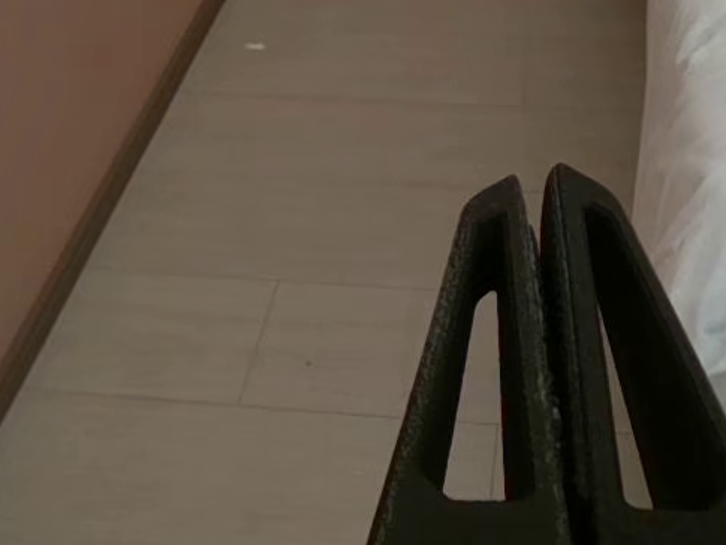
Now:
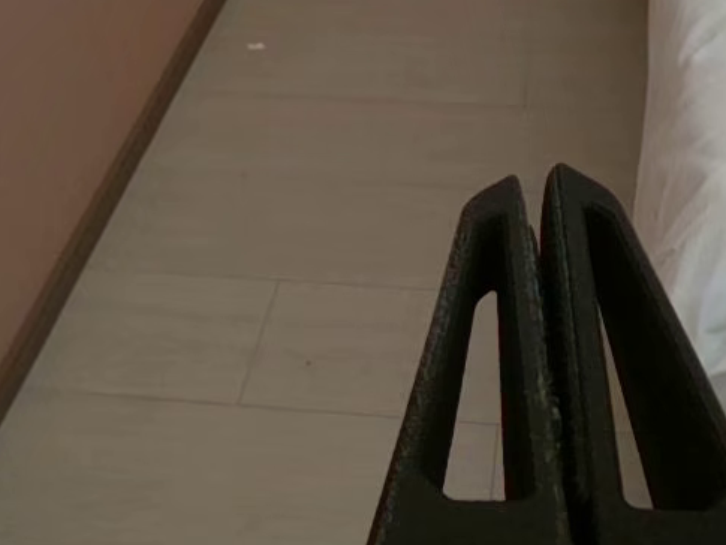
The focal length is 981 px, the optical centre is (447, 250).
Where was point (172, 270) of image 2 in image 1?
[172, 270]
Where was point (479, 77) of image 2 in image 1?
[479, 77]
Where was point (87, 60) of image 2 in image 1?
[86, 61]
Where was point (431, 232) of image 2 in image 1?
[431, 232]
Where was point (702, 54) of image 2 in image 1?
[701, 54]
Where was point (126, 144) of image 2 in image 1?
[125, 144]
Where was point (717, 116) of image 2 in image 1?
[716, 116]
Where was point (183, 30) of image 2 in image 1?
[182, 30]
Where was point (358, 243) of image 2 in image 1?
[357, 243]
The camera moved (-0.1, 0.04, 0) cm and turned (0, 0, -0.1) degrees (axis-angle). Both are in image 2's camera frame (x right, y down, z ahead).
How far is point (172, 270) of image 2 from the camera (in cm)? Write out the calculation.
Same point in image 1: (172, 270)
Lens distortion: small
Corrected for the turn = (172, 270) rotated by (0, 0, 0.1) degrees = (172, 270)
Parallax in x = 172 - 172 = 0 px, too small to triangulate
Depth: about 128.3 cm
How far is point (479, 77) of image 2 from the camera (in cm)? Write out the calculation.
Same point in image 1: (479, 77)
Lens distortion: small
Corrected for the turn = (479, 77) rotated by (0, 0, 0.1) degrees = (479, 77)
Parallax in x = 479 - 479 = 0 px, too small to triangulate
Depth: about 160.5 cm
